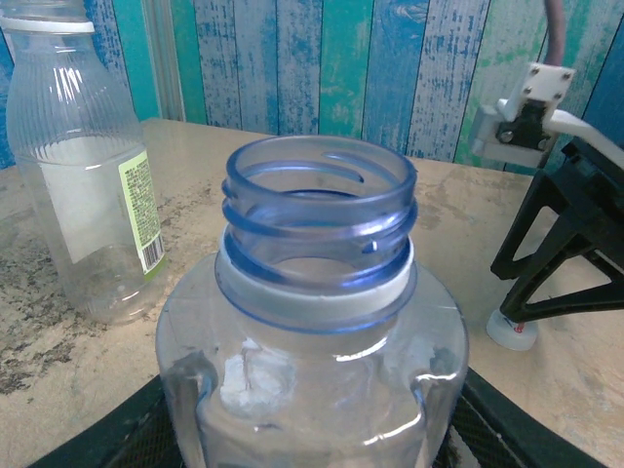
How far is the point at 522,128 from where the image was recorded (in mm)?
194

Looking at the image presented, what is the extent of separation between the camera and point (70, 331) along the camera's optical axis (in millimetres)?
262

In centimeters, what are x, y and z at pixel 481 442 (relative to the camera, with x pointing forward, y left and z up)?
(6.4, -2.8, -3.5)

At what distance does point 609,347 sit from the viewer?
0.270 m

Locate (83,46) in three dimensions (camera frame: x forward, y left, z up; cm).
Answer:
(19.8, 12.1, 9.9)

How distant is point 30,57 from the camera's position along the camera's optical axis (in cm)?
18.8

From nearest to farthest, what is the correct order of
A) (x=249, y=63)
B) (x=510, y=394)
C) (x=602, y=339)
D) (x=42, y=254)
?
(x=510, y=394), (x=602, y=339), (x=42, y=254), (x=249, y=63)

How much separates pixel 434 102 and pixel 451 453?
61.0cm

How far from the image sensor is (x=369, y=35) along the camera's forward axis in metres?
0.593

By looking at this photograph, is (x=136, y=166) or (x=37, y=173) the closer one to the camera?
(x=37, y=173)

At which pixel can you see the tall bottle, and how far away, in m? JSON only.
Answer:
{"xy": [83, 175], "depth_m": 0.212}

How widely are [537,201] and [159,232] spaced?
263 millimetres

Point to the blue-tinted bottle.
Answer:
(317, 234)

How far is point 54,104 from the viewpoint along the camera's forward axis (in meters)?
0.196

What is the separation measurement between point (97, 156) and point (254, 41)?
0.537 meters

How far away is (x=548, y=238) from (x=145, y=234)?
0.248 metres

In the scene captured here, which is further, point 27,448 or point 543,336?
point 543,336

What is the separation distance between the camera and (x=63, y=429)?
203 millimetres

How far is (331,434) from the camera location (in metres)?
0.044
